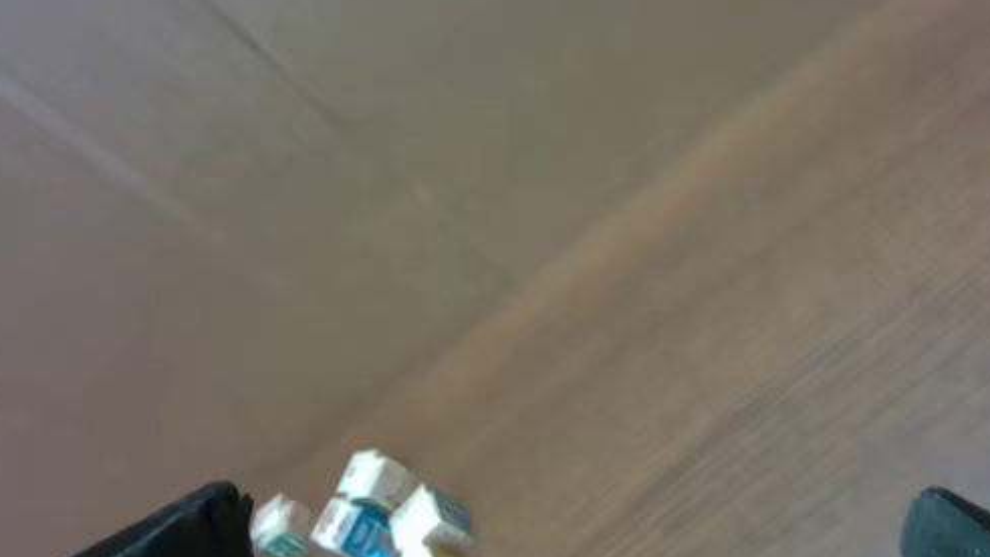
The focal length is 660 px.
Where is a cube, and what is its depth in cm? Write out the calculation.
Location: (430, 521)
Opposite edges: (394, 516), (468, 516)
Span in the image = 468 - 394 = 74 px
Actual span ≈ 4.4 cm
Depth = focal length * actual span / span in the image = 660 * 4.4 / 74 = 39.2 cm
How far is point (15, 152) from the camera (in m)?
0.45
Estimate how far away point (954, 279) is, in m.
0.29
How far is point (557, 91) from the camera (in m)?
0.48
